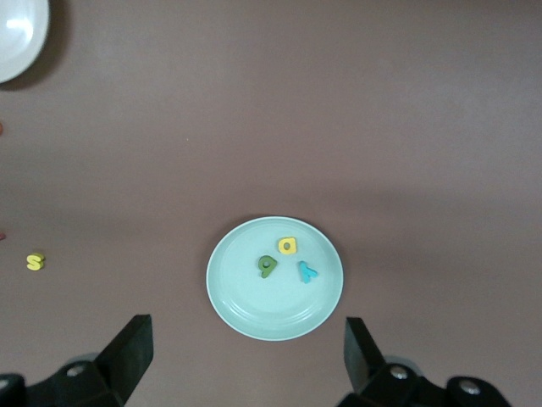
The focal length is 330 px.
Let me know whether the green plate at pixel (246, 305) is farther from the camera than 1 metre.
No.
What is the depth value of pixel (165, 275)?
About 0.499 metres.
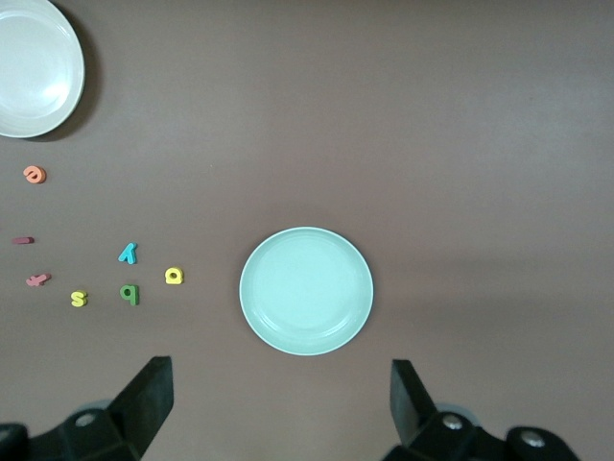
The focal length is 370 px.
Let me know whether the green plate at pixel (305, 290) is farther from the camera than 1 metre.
No.
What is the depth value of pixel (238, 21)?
About 0.518 metres.
